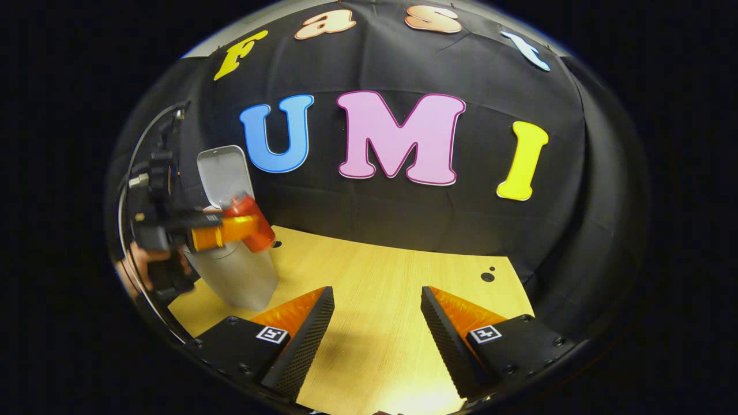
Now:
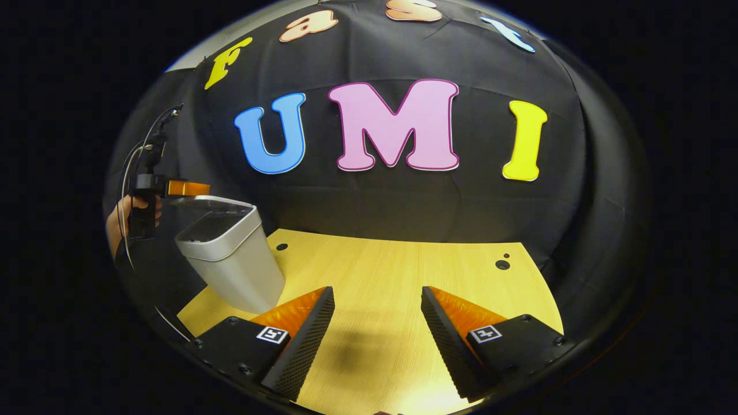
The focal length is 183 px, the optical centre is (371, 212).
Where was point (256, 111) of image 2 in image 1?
[262, 109]
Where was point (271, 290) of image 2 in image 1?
[266, 288]
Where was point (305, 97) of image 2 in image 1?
[313, 100]
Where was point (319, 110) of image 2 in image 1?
[325, 115]
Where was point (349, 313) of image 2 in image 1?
[340, 315]
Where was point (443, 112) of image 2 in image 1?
[447, 128]
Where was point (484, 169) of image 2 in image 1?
[479, 186]
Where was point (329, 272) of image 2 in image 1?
[322, 273]
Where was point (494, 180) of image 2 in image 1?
[488, 198]
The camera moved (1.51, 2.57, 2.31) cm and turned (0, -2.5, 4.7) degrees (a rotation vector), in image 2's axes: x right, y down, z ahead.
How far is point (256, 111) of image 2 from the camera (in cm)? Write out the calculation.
Match in image 1: (262, 109)
Lens distortion: too large to triangulate
Depth ≈ 48.9 cm
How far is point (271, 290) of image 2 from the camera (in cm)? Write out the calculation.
Match in image 1: (266, 288)
Lens distortion: too large to triangulate
Depth ≈ 41.8 cm
